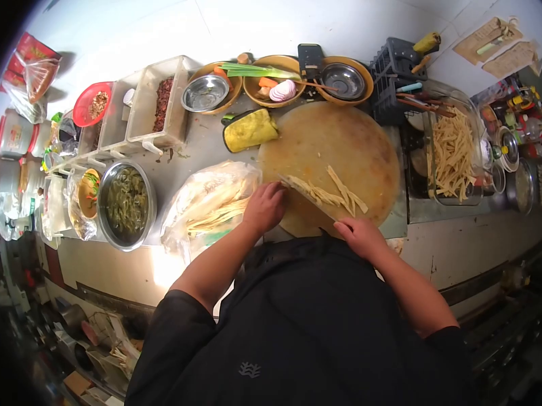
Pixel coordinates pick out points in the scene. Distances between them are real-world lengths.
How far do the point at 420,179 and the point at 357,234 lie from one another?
0.35 m

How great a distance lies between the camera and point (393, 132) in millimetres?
577

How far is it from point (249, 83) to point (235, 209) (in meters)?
0.40

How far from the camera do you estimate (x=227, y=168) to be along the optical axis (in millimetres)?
500

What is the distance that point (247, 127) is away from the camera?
568mm

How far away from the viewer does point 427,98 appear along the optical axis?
0.34m

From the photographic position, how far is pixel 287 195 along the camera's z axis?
0.56 meters

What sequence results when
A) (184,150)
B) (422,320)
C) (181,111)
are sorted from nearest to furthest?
(422,320)
(181,111)
(184,150)

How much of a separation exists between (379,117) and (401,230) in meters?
0.37

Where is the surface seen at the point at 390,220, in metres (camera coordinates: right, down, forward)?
(0.363, 0.055, 0.563)

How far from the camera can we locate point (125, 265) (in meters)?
1.49

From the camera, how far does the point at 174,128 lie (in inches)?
21.17

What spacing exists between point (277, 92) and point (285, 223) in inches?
14.81

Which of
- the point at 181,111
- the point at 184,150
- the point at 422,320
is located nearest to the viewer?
the point at 422,320

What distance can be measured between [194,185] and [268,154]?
22.6 cm

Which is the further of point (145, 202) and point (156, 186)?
point (156, 186)

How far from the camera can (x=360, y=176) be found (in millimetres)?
562

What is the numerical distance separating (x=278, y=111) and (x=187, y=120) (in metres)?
0.31

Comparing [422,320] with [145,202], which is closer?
[422,320]

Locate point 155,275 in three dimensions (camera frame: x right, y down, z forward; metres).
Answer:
(-0.921, 0.560, 1.391)

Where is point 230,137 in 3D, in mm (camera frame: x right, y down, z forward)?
(-121, -190, 580)

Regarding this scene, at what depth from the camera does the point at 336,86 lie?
58.6cm
